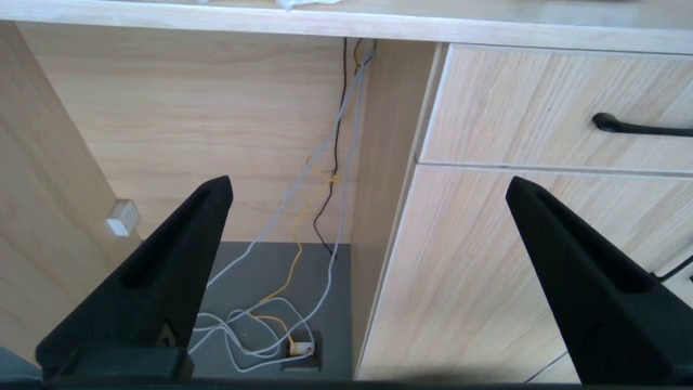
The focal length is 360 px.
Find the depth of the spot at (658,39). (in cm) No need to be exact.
Roughly 28 centimeters.
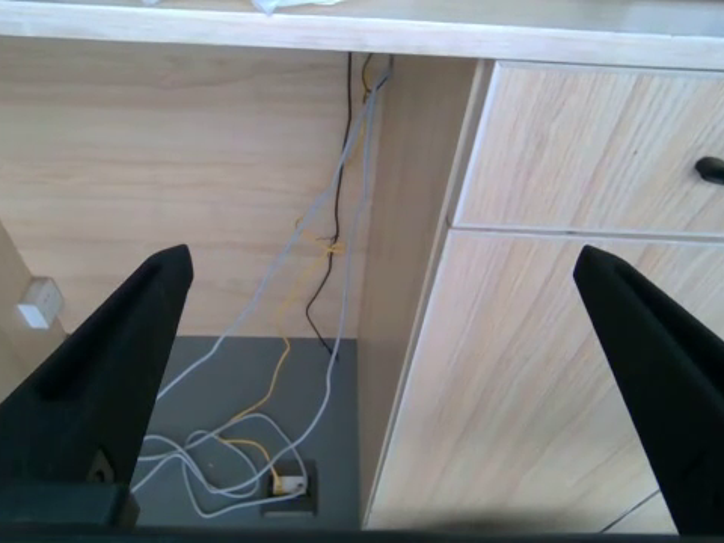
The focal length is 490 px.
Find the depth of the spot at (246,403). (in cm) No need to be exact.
Roughly 120 centimeters.
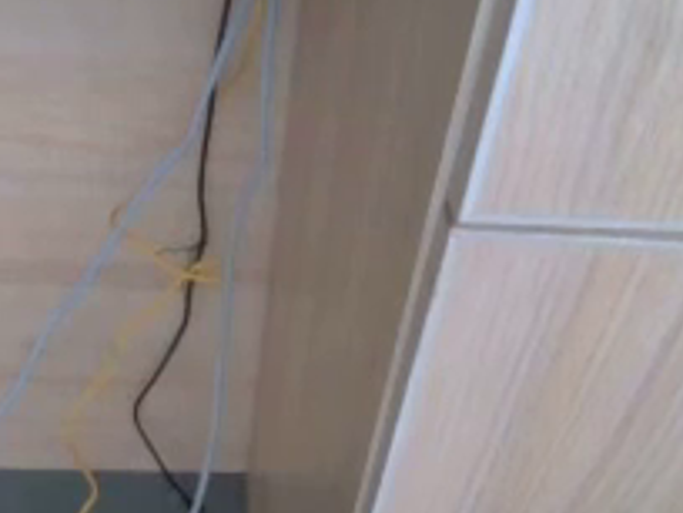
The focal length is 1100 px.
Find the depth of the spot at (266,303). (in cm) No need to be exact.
Roughly 112 centimeters.
